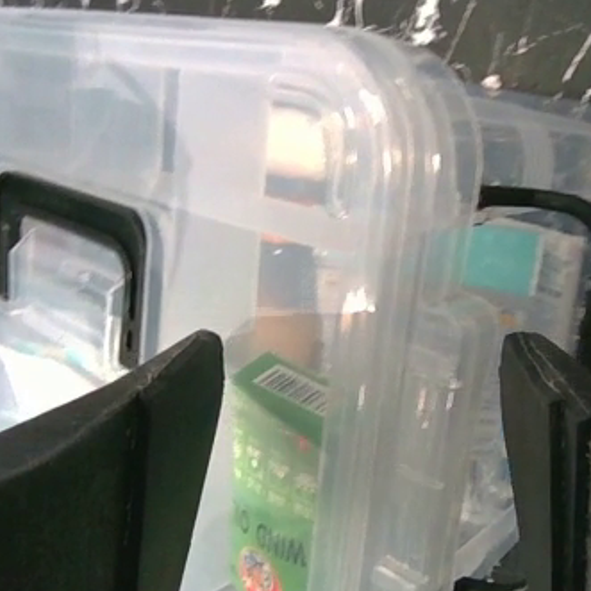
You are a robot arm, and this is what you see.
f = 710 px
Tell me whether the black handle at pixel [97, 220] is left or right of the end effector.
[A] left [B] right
A

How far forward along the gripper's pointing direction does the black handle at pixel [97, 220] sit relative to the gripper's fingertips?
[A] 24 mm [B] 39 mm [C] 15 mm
B

